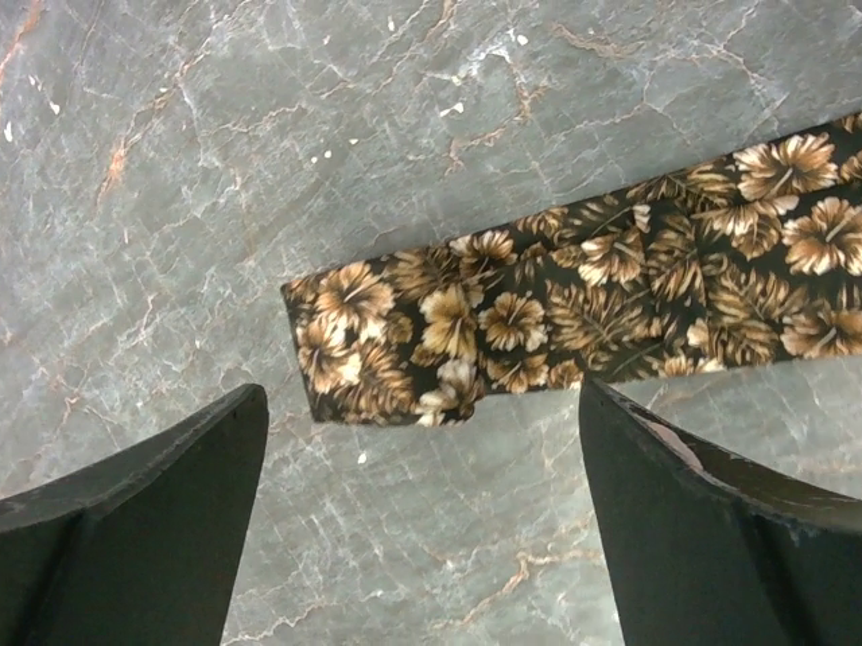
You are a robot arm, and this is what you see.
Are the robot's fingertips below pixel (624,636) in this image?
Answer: no
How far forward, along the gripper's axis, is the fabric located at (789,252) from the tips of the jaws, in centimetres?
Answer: 4 centimetres
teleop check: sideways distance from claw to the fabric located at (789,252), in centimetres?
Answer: right: 11 centimetres
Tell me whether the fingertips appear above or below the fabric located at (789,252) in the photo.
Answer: below
